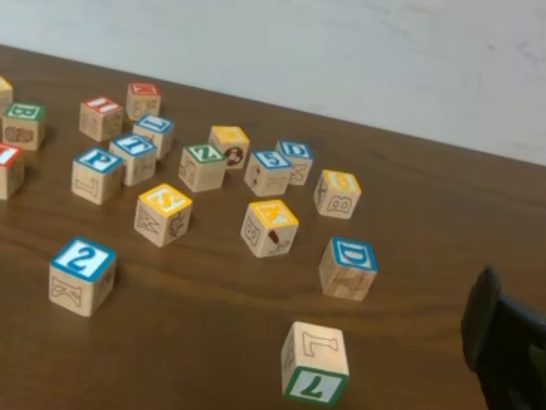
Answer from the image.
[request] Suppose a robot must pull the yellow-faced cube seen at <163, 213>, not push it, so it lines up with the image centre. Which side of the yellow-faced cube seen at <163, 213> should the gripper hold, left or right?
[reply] right
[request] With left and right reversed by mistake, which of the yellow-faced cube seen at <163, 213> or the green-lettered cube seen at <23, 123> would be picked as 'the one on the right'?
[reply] the green-lettered cube
